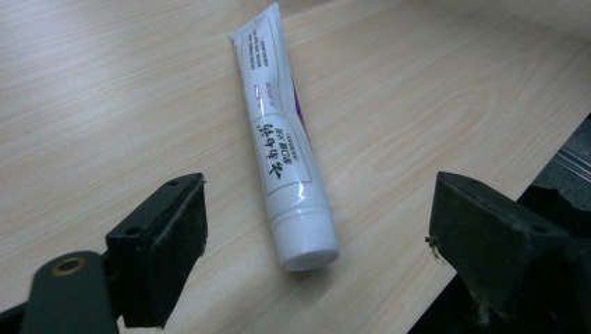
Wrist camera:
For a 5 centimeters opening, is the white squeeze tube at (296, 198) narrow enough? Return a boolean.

True

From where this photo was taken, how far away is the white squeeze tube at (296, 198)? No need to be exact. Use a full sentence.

The camera sees the white squeeze tube at (296, 198) at a depth of 13 centimeters.

